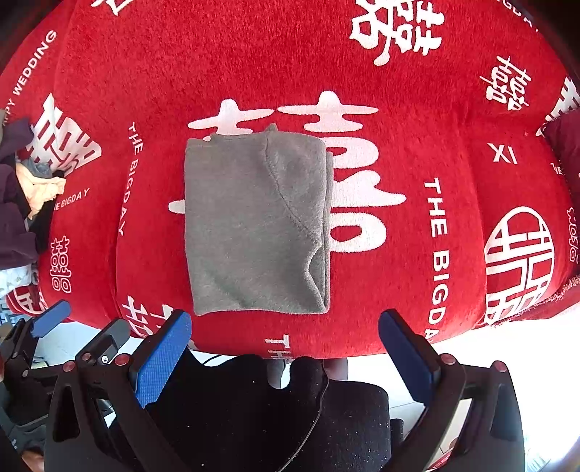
> Guess how far point (x=160, y=279) is from the lens. Answer in cm. A rough figure will do. Spell it out.
Thirty-five centimetres
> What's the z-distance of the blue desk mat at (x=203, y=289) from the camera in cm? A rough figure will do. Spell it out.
Not found
> Find a small grey fleece garment and give the pixel.
(x=253, y=225)
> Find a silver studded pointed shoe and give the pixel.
Not in the image
> Is the red cover at (x=398, y=290) less than 71 centimetres away from where the picture was taken?
Yes
